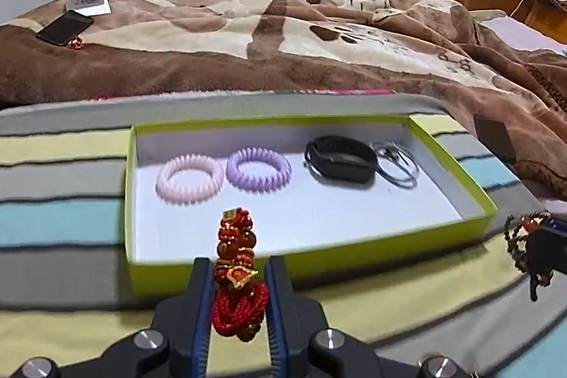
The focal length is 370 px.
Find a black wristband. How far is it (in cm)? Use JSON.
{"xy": [336, 157], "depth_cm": 30.4}
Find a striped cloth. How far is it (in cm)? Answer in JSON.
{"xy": [17, 274], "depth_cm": 20.7}
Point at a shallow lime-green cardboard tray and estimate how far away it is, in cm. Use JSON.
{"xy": [153, 279], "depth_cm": 19.6}
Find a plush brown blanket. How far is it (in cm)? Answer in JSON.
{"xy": [180, 27], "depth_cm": 80.6}
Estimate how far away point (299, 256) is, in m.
0.206
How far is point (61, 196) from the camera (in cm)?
27.1
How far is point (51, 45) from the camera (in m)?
0.681
